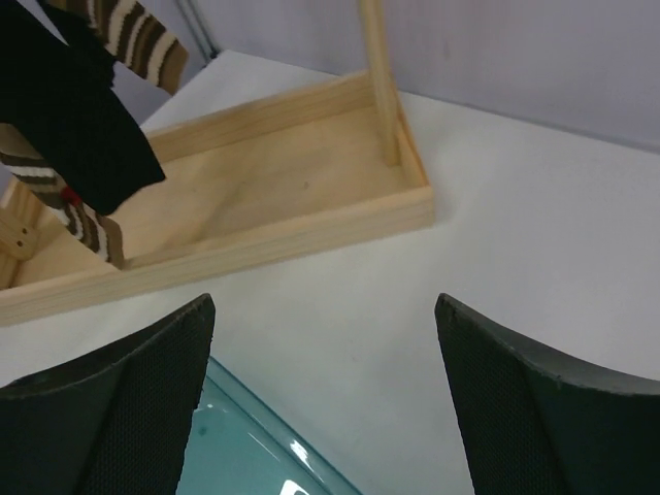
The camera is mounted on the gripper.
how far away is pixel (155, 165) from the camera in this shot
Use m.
0.339 m.
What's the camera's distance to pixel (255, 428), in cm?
36.0 cm.
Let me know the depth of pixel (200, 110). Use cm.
66.2 cm.
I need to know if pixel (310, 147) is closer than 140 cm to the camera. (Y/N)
Y.
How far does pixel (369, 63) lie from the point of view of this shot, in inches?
15.2 in.
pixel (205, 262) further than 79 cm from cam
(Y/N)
N.
